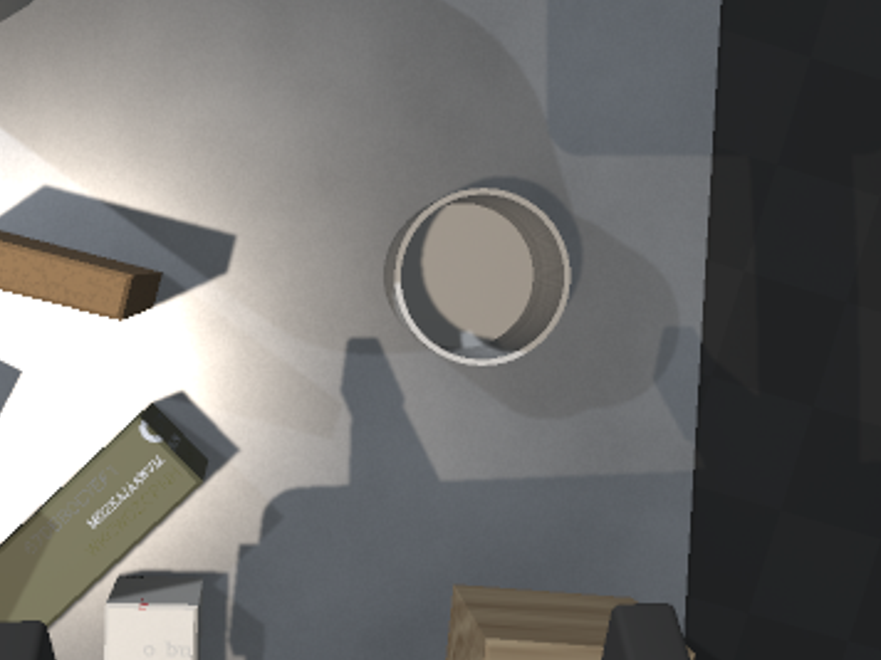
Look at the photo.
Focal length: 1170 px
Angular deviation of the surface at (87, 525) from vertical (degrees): 90
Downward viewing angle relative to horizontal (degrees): 81
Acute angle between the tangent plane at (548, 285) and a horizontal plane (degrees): 89
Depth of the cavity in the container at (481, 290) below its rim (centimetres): 2.4
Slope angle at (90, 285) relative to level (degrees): 0
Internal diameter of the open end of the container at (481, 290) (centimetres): 3.2
